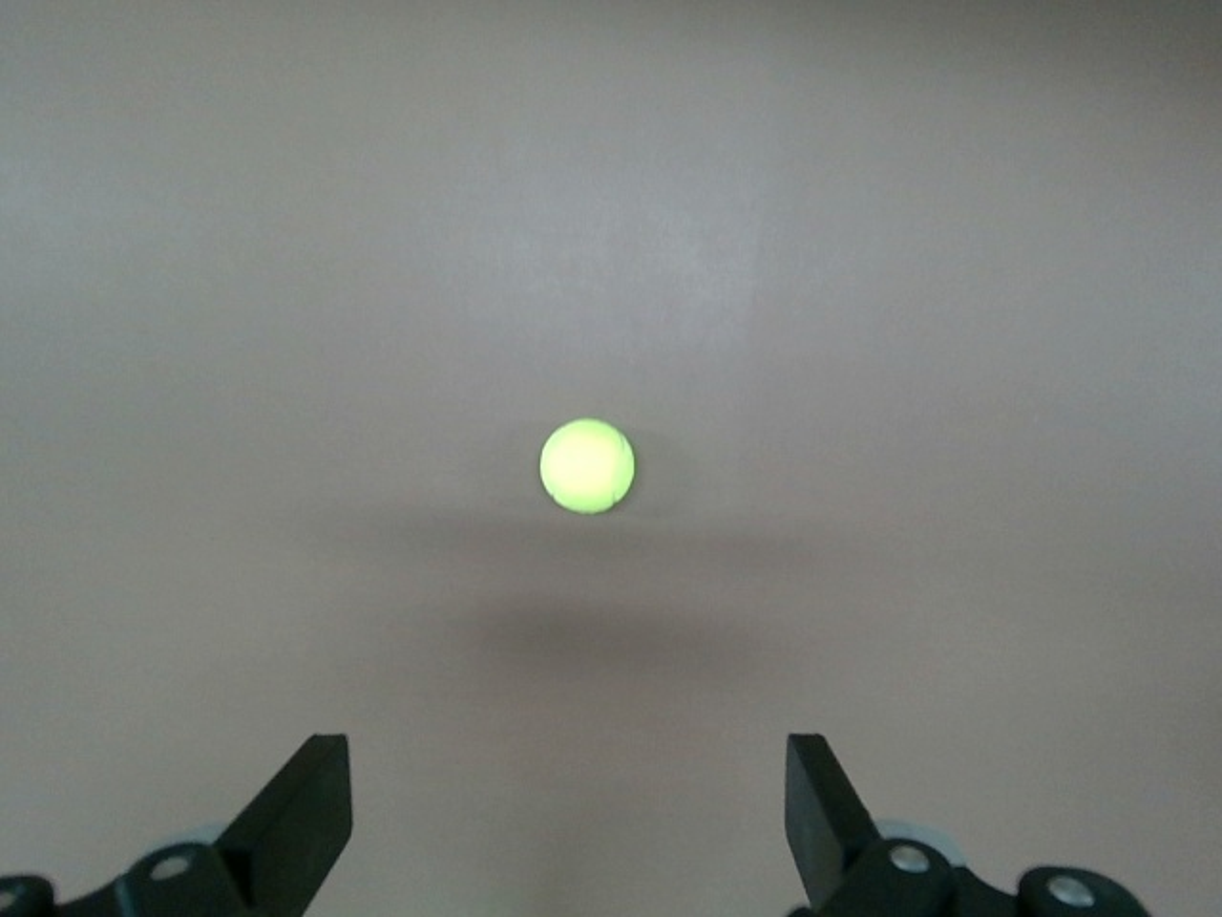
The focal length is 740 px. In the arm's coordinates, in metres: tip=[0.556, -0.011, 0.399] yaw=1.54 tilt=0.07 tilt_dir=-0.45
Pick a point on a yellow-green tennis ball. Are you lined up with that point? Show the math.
Yellow-green tennis ball: pixel (587, 463)
Going straight down, the gripper lands at: (616, 479)
Error right in the image ≈ -0.020 m
Error up in the image ≈ 0.012 m
Image right, in the arm's axes = (cos(yaw), sin(yaw)) = (cos(1.54), sin(1.54)) = (0.031, 1.000)
Image up, in the arm's axes = (-sin(yaw), cos(yaw)) = (-1.000, 0.031)
Move = error right * image right + error up * image up = -0.020 * (0.031, 1.000) + 0.012 * (-1.000, 0.031) = (-0.013, -0.020) m
New position = tip + move = (0.556, -0.011) + (-0.013, -0.020) = (0.543, -0.031) m
Length of the move = sqrt((-0.013)^2 + (-0.020)^2) = 0.024 m
Lined up (within 0.02 m)? 0.024 >= 0.02, so no
